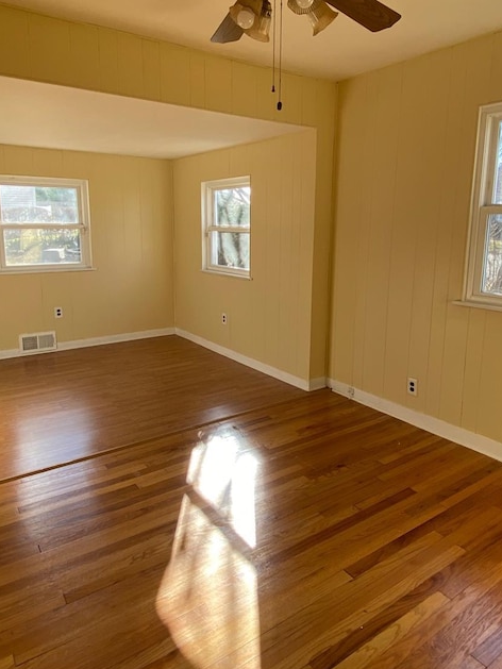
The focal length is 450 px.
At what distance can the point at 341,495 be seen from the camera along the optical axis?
256 centimetres

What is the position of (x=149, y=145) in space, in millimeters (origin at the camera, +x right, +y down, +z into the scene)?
(-1051, -1968, 4557)

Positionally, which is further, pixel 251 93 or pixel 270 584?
pixel 251 93

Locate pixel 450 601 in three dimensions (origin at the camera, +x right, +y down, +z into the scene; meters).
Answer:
(0.79, 1.05, 1.88)

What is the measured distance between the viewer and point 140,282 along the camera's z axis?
580 cm

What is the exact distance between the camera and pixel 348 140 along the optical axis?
141 inches

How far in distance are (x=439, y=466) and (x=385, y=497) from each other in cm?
55

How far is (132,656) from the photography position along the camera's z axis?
5.42ft

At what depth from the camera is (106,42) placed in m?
2.56

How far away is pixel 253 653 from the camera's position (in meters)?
1.67

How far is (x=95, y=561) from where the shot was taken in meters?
2.08

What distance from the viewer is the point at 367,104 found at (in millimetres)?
3377

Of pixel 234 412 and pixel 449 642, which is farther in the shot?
pixel 234 412

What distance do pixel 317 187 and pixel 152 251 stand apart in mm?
2797

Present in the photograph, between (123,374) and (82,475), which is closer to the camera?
(82,475)

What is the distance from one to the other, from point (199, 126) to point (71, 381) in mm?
2601

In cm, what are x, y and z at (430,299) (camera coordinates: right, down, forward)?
(126, -26, 318)

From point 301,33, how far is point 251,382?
2.87 metres

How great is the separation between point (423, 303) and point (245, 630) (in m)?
2.33

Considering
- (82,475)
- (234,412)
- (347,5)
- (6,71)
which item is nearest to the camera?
(347,5)

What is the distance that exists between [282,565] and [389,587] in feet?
1.48

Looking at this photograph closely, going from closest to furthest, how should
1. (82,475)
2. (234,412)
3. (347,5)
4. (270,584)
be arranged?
(347,5) → (270,584) → (82,475) → (234,412)

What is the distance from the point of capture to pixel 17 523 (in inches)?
91.7
